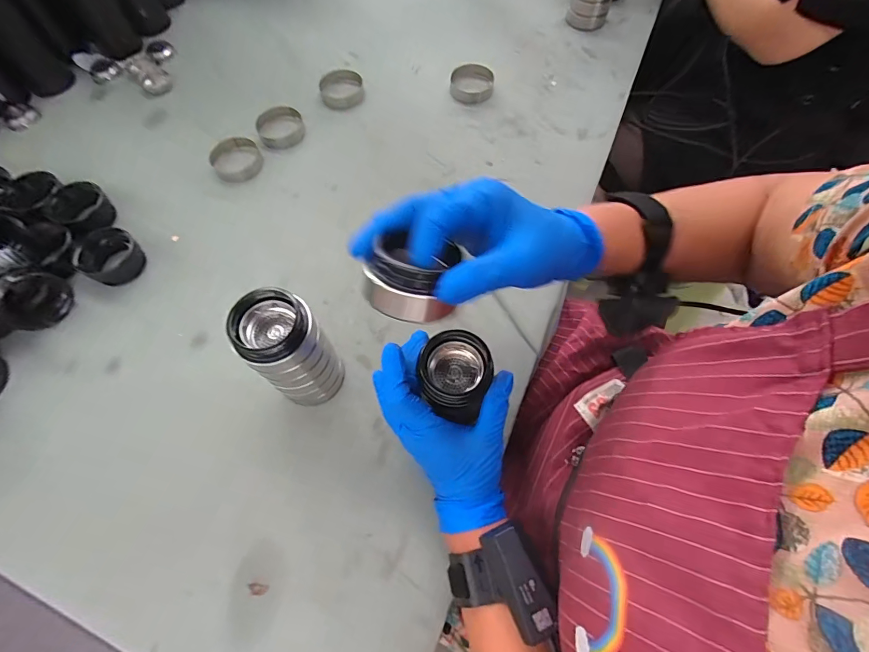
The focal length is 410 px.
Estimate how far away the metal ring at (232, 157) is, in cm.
56.3
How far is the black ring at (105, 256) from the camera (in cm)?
47.1
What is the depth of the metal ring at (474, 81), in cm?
62.6
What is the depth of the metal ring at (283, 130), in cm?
57.9
